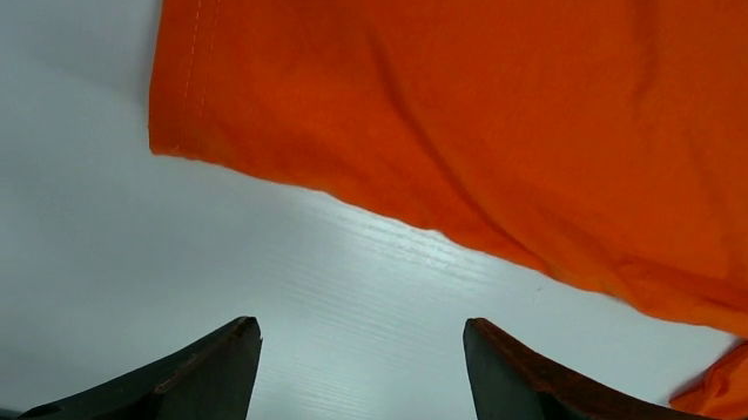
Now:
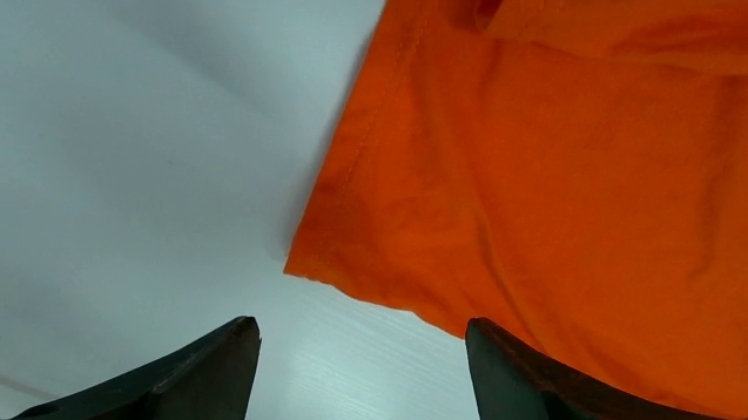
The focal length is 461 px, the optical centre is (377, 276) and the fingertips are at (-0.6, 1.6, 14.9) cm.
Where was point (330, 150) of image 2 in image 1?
out of view
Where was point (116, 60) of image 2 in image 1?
out of view
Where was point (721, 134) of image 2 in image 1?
out of view
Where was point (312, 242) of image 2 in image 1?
[174, 95]
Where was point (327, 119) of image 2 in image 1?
out of view
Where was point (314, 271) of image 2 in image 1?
[189, 144]
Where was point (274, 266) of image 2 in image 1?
[138, 143]
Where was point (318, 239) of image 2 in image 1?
[181, 91]
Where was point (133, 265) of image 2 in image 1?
out of view
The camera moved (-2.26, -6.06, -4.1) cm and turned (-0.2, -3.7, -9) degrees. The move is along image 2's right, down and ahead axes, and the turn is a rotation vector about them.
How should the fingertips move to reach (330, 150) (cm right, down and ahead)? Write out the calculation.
Match in image 1: out of view, so can't triangulate
Estimated depth: about 19.9 cm
Right of the camera = (x - centre x) * depth / focal length = (330 - 377) * 19.9 / 461 = -2.0 cm
Down from the camera = (y - centre y) * depth / focal length = (150 - 276) * 19.9 / 461 = -5.4 cm
From the fingertips = (right, down, depth) - fingertips = (-2.0, -5.4, 19.9) - (-0.6, 1.6, 14.9) = (-1.4, -7.0, 5.0) cm
Between the fingers? no
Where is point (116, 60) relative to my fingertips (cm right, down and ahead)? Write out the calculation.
Match in image 1: out of view, so can't triangulate
Estimated depth: about 18.3 cm
Right of the camera: about -10.5 cm
Down from the camera: about -8.7 cm
From the fingertips = (right, down, depth) - fingertips = (-10.5, -8.7, 18.3) - (-0.6, 1.6, 14.9) = (-9.9, -10.3, 3.4) cm
Between the fingers? no
